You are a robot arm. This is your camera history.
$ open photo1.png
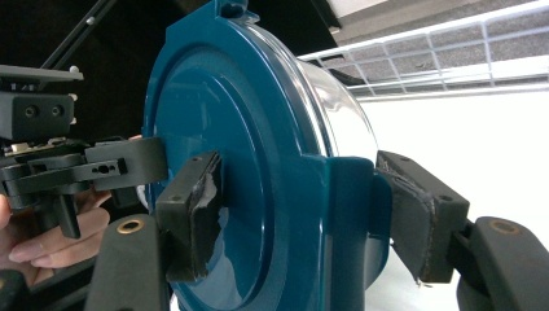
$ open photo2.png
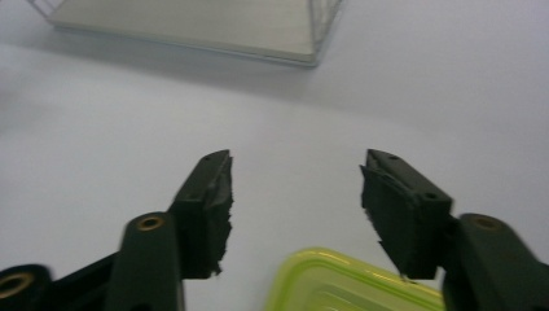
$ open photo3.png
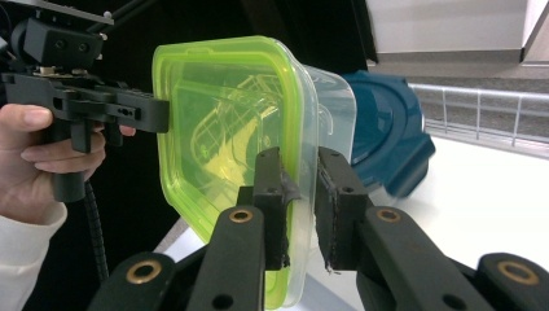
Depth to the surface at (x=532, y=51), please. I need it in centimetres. 141.3 cm.
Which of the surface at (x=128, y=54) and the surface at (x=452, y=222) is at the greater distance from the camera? The surface at (x=128, y=54).
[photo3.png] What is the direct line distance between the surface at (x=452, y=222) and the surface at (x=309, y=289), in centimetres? 22.7 cm.
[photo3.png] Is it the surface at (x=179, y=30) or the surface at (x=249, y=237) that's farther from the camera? The surface at (x=179, y=30).
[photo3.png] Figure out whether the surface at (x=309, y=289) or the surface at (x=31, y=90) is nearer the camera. The surface at (x=31, y=90).
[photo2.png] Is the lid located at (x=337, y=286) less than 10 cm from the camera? No.
